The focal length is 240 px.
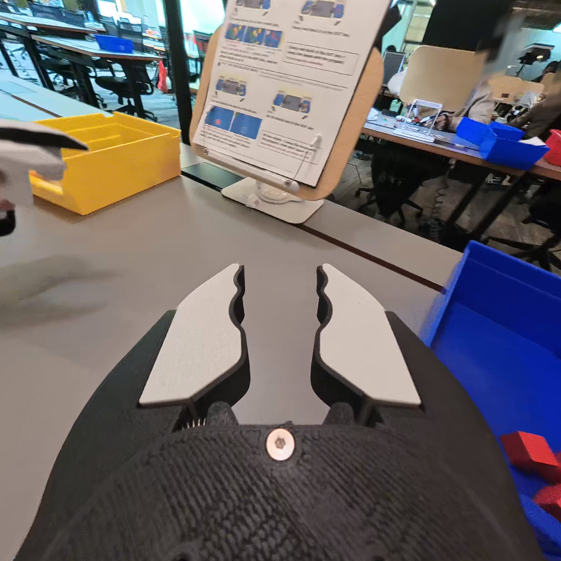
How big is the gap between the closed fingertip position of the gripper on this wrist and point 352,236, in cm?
41.3

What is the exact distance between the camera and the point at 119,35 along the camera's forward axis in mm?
2889

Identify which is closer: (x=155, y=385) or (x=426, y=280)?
(x=155, y=385)

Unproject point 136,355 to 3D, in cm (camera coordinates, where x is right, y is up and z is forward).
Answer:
(-4.5, -2.4, 7.4)

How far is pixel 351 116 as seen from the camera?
37.5 centimetres

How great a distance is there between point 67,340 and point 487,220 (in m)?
2.15

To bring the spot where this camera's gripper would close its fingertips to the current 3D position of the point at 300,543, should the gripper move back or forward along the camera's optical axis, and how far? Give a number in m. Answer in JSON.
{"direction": "back", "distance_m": 0.107}

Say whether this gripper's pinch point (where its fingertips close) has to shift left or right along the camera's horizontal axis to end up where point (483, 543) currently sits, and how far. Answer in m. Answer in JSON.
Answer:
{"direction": "right", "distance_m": 0.032}

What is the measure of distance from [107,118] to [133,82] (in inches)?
118.88

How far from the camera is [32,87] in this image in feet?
3.45

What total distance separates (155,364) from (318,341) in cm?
5.2

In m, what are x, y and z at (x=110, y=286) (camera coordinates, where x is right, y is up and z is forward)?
(-0.242, -0.009, 0.335)

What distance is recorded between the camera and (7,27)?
288.6 centimetres

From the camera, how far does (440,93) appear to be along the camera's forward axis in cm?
123.6

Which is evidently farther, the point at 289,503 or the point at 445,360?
the point at 445,360

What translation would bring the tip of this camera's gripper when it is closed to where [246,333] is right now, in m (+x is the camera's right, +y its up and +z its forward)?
(-0.045, -0.078, 0.170)

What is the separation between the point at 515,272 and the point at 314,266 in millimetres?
288

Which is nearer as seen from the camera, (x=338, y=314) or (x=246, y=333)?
(x=338, y=314)

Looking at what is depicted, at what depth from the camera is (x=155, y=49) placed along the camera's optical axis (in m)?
3.96

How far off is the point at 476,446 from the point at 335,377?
0.110ft

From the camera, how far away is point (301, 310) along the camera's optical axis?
0.35 m

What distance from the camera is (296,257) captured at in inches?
17.17

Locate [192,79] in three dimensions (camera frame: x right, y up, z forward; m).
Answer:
(-1.487, 3.418, 3.999)

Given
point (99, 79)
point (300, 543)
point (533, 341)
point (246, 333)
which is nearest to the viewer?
point (300, 543)

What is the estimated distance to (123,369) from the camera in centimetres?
7.0

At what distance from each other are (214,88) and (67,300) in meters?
0.45

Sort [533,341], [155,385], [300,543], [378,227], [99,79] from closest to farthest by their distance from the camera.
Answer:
[300,543] → [155,385] → [533,341] → [378,227] → [99,79]
